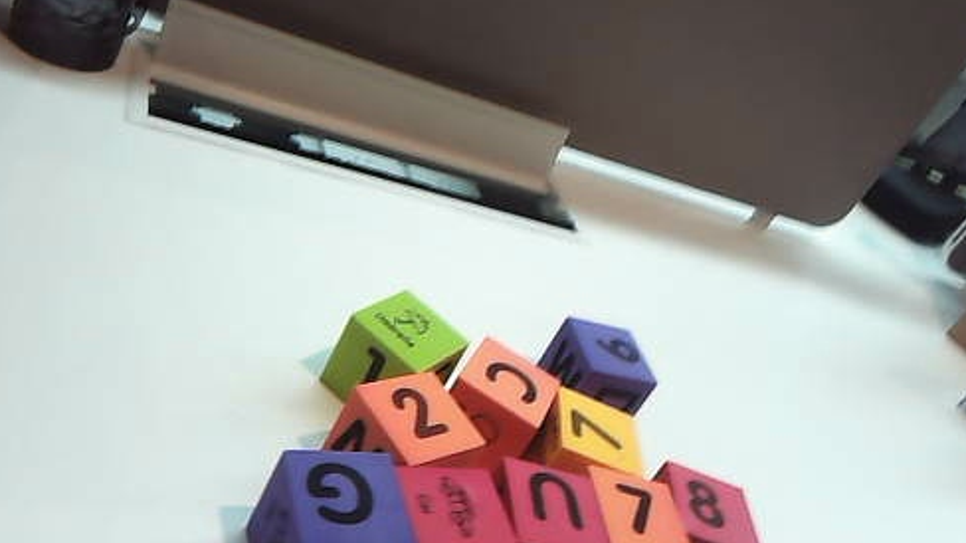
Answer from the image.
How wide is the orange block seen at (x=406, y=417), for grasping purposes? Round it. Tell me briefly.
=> Close to 6 cm.
